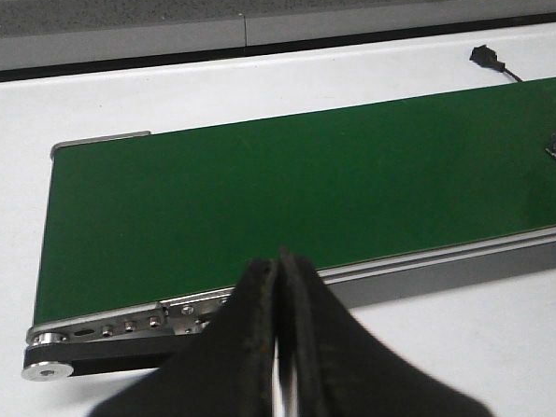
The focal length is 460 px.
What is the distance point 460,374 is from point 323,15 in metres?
0.399

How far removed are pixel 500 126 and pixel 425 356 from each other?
197mm

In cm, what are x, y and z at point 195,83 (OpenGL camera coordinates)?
(-9.4, 14.3, -51.7)

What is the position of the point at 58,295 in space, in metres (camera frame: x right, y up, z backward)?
(-0.138, -0.054, -0.293)

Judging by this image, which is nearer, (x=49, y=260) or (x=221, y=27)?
(x=49, y=260)

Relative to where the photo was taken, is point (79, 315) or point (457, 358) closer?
point (79, 315)

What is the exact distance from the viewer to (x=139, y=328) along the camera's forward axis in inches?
11.49

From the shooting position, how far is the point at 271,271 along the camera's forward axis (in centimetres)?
10.7

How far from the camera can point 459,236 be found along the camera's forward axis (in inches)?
12.62

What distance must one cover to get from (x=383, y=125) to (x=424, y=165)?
51 mm

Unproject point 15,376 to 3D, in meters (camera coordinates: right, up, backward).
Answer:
(-0.185, -0.118, -0.332)

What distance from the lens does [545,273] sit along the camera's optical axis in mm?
380

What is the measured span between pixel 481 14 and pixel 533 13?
0.076 meters

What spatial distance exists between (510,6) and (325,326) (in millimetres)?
626

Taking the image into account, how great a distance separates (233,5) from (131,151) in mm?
225

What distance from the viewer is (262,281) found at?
0.101 metres

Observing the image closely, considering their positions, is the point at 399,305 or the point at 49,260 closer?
the point at 49,260

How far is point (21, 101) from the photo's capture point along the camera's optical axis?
1.632 feet

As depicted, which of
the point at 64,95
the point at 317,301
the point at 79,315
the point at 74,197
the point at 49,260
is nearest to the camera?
the point at 317,301

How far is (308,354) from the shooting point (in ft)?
0.240

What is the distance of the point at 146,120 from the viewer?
0.481 metres

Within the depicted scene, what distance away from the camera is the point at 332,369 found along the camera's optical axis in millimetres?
66

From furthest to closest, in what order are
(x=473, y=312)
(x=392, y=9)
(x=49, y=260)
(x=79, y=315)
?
(x=392, y=9)
(x=473, y=312)
(x=49, y=260)
(x=79, y=315)
